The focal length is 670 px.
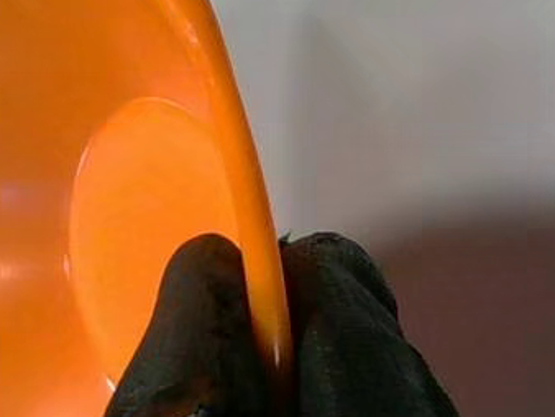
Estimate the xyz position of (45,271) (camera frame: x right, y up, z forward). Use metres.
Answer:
(-0.072, -0.020, 0.201)

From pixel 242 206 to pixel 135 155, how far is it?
9.9 centimetres

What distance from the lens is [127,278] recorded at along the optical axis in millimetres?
179

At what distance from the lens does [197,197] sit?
0.147 m

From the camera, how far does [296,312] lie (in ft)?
0.247

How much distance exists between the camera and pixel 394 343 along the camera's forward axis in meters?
0.070

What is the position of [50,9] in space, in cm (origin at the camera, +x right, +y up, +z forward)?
(-5.1, 4.5, 14.5)

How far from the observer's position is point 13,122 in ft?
0.584

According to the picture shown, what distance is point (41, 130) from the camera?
0.585 ft

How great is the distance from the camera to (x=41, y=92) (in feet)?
0.552

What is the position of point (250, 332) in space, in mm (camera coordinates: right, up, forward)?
(-3, -13, 72)

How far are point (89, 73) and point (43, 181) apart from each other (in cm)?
4.7

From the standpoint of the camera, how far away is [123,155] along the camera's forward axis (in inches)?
6.66

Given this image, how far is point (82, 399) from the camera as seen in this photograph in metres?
0.195

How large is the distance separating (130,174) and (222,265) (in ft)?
0.311

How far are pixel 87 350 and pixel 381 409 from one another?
0.502 feet

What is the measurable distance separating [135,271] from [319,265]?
0.338 feet
